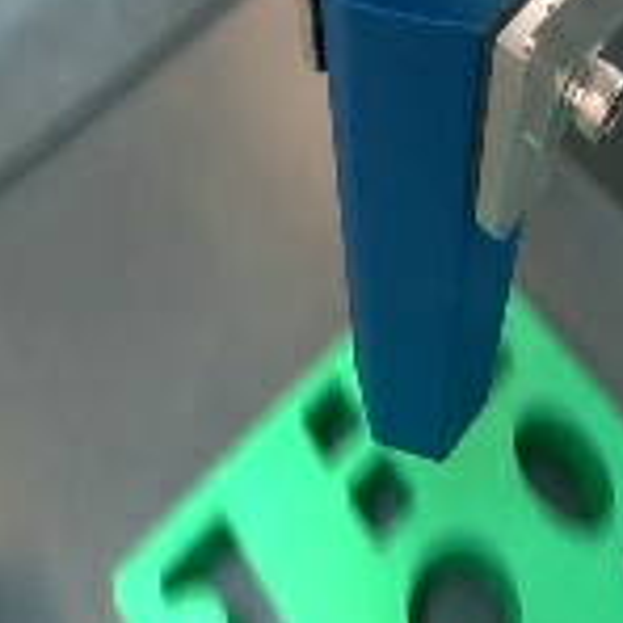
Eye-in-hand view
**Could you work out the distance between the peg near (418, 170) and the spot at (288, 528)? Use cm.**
22.4

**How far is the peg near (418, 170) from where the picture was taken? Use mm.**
132

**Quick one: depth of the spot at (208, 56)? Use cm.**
52.4

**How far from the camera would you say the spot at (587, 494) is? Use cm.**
34.6

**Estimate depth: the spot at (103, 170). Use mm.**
493

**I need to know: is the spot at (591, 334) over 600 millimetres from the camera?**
nope

